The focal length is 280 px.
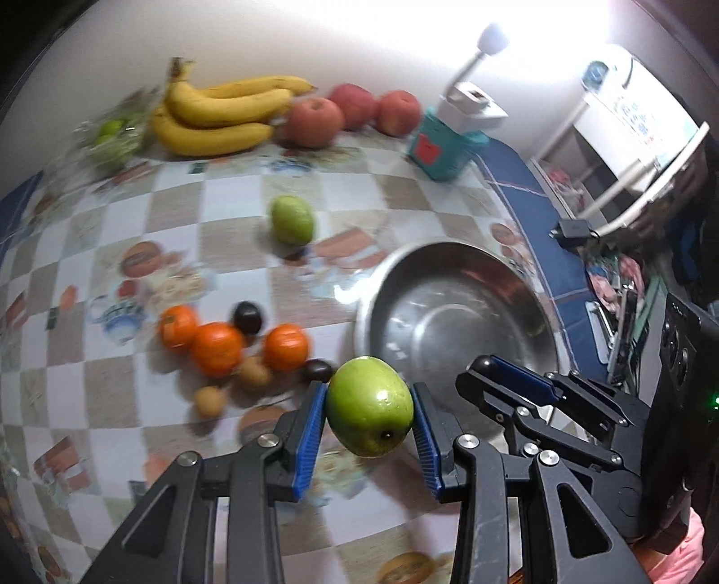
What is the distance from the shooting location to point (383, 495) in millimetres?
193

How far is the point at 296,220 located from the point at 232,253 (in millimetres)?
68

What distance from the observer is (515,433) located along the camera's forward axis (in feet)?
0.36

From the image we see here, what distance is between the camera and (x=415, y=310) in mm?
263

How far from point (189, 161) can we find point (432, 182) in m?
0.33

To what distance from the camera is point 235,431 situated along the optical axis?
18.2cm

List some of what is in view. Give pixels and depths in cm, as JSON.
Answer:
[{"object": "green apple", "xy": [370, 407], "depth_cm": 9.7}]

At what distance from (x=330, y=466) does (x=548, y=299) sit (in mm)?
353

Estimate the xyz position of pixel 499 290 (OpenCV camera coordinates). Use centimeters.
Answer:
(15.7, -3.0, 29.4)

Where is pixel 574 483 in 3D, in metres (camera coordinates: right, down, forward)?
(0.059, 0.047, 0.050)

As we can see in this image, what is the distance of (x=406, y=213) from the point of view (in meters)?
0.30

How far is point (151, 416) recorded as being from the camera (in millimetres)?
162

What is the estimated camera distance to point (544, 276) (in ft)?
1.16

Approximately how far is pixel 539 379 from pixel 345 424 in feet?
0.42

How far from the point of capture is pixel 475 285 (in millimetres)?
294

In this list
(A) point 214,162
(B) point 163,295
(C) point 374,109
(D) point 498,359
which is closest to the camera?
(D) point 498,359

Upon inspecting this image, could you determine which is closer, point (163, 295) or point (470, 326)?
point (163, 295)

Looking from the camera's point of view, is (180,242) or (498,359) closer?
(498,359)
